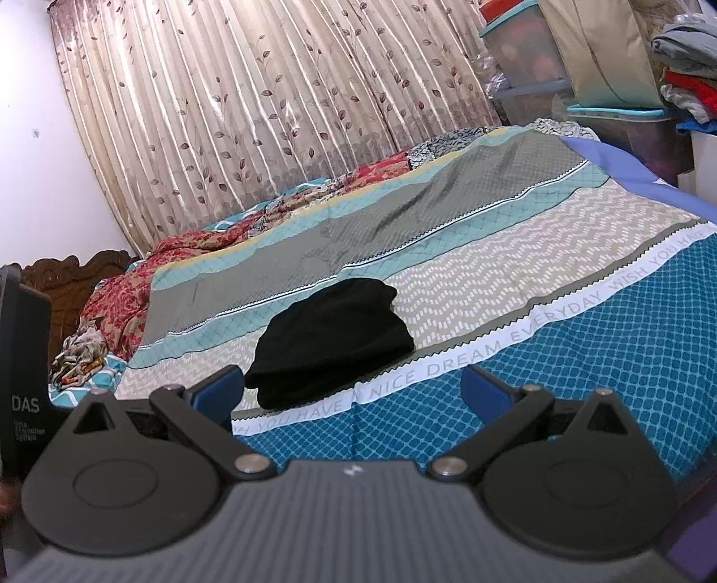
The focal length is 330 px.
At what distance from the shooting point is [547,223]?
52.9cm

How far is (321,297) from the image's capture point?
52.0 cm

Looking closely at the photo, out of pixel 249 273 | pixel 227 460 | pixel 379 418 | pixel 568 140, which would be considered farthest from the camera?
pixel 249 273

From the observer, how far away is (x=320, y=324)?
0.464 meters

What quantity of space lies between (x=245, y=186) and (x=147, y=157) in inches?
22.45

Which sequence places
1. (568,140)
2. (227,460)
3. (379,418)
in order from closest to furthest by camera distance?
(227,460) → (379,418) → (568,140)

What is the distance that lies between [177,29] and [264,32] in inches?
18.02

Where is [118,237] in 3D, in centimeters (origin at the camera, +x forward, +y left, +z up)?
(145.6, 122.9, 27.1)

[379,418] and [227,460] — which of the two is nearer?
[227,460]

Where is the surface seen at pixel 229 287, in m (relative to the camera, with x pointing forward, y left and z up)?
(0.860, 0.325, 0.001)

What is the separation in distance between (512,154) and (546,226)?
0.884 feet

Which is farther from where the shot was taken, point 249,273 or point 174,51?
point 174,51

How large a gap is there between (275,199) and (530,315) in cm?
119.9

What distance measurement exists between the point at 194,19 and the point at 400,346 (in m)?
1.666

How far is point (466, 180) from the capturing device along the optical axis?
71.5 cm

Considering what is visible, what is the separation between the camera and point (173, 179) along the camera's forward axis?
140.2cm

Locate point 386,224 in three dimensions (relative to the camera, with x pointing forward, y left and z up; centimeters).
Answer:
(76.3, -8.4, 14.8)

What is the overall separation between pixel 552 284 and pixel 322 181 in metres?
1.121

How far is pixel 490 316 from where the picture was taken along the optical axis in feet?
1.302

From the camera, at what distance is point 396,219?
0.751 m

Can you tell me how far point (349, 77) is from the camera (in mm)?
1214

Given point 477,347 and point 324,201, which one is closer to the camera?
point 477,347

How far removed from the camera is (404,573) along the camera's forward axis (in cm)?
3.2
